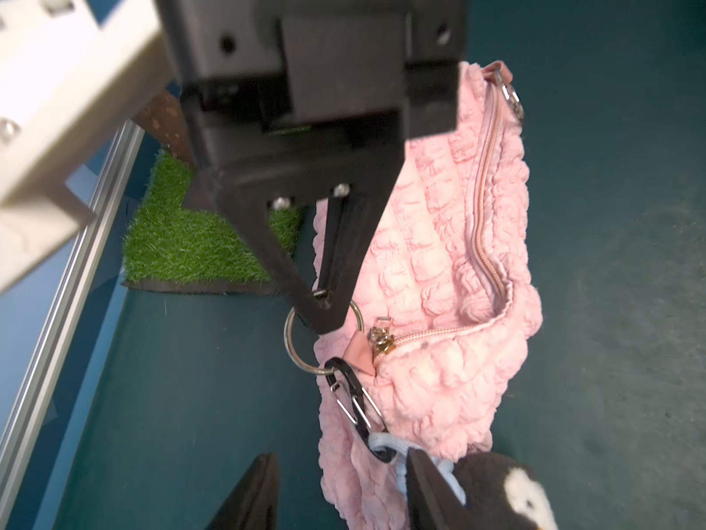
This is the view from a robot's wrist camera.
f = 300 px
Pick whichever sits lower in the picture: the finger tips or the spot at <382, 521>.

In the picture, the spot at <382, 521> appears lower than the finger tips.

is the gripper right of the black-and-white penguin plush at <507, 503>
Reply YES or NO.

NO

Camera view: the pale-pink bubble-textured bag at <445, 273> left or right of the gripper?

Right.

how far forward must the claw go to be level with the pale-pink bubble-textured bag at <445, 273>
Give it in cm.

Close to 10 centimetres.

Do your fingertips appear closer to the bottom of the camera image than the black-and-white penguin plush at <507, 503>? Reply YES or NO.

NO.

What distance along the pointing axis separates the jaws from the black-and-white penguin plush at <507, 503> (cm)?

1 centimetre from the fingertips.

